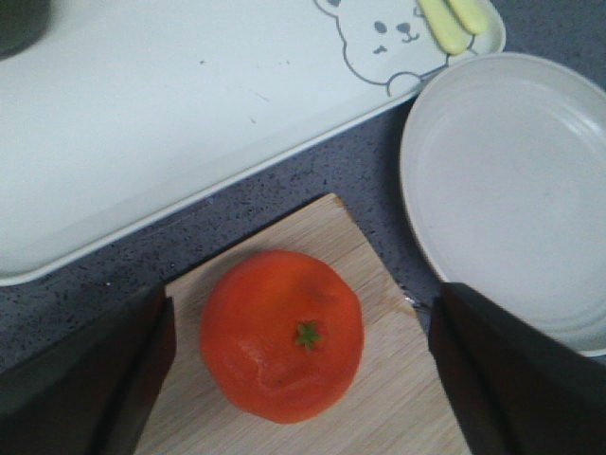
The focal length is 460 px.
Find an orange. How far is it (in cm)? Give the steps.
Position in the image: (282, 331)
Edges: (251, 412), (312, 257)
Apparent span = sqrt((312 - 251)**2 + (412 - 257)**2) = 167 px
Real span ~ 6.6 cm
Depth = focal length * real span / apparent span = 460 * 6.6 / 167 = 18.2 cm
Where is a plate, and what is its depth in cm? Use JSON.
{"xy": [504, 156], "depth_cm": 31.7}
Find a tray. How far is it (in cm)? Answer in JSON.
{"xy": [144, 104], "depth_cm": 26.9}
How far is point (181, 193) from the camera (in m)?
0.254
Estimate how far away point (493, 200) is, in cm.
30.4
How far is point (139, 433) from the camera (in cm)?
10.1
